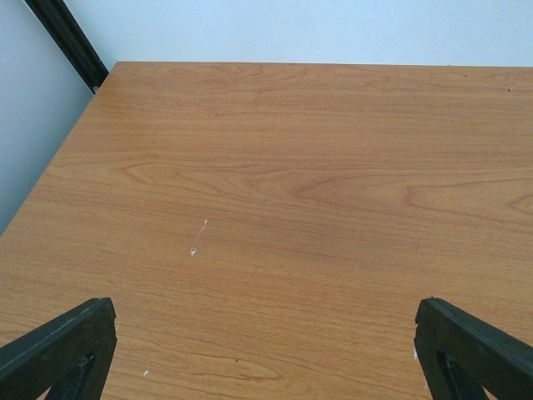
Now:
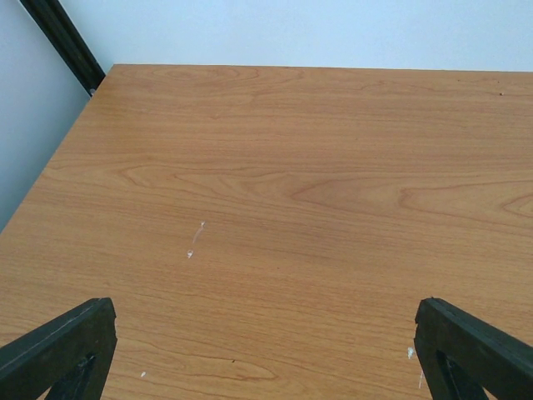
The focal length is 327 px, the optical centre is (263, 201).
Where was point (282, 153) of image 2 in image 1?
[286, 151]
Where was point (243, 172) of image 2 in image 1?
[247, 169]
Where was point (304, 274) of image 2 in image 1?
[308, 273]
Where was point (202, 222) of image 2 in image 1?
[205, 220]
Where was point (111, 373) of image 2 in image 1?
[113, 372]
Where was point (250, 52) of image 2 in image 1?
[253, 49]
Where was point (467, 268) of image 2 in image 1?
[474, 267]
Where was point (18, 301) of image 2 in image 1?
[22, 299]
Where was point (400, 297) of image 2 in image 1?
[405, 297]
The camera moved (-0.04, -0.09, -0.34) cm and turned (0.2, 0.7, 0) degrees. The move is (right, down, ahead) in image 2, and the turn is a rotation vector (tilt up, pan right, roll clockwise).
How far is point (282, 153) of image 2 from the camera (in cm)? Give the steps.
In image 1: (286, 151)
Lens distortion: small
With the camera's turn undone = (286, 151) rotated by (-0.2, -0.7, 0) degrees = (282, 152)
Disparity in y = 152 - 153 = -1 px, too small to triangulate
Depth ≈ 36.7 cm
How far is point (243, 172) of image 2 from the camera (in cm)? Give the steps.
In image 1: (247, 169)
Lens distortion: small
With the camera's turn undone = (247, 169) rotated by (-0.2, -0.7, 0) degrees = (243, 170)
Disparity in y = 170 - 172 = -2 px, too small to triangulate
Depth ≈ 35.9 cm
